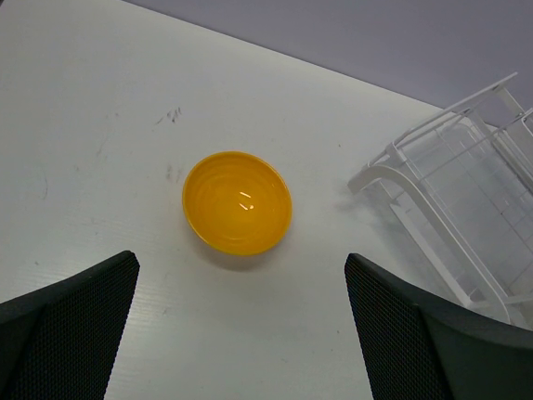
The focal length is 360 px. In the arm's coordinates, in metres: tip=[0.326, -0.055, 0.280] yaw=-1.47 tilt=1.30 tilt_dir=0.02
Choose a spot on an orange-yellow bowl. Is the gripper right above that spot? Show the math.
Orange-yellow bowl: pixel (238, 207)
Spot straight below the gripper: (174, 329)
Offset right in the image: about 0.058 m
Offset up in the image: about 0.141 m
Image right, in the arm's axes = (cos(yaw), sin(yaw)) = (cos(-1.47), sin(-1.47)) = (0.101, -0.995)
Image up, in the arm's axes = (-sin(yaw), cos(yaw)) = (0.995, 0.101)
Move = offset right * image right + offset up * image up = 0.058 * (0.101, -0.995) + 0.141 * (0.995, 0.101) = (0.146, -0.043) m
Target = tip + move = (0.326, -0.055) + (0.146, -0.043) = (0.472, -0.098) m
Distance to move = sqrt(0.146^2 + (-0.043)^2) = 0.152 m
Lined up (within 0.02 m)? 0.152 >= 0.02, so no
